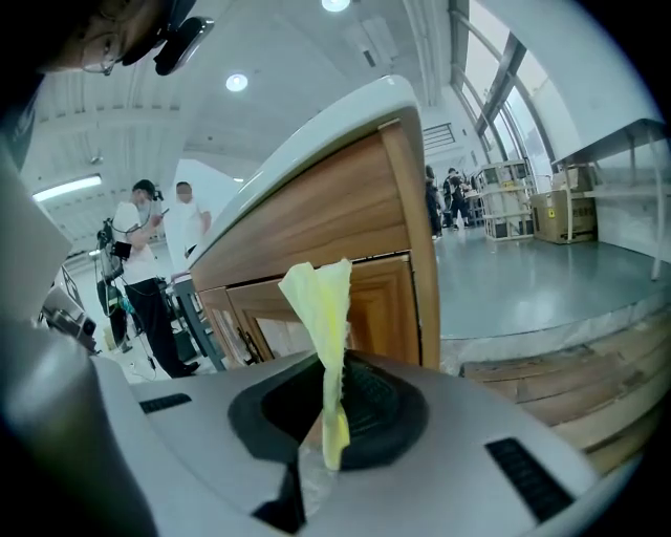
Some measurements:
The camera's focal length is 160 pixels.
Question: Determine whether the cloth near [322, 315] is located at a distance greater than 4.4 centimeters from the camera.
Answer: Yes

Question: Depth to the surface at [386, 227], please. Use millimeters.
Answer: 84 millimeters

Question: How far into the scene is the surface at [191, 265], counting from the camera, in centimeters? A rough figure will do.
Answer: 34 centimeters

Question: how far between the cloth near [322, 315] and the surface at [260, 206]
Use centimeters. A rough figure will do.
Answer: 11 centimeters

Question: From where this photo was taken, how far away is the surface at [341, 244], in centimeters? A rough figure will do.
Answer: 10 centimeters

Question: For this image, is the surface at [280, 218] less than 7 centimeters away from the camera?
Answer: No

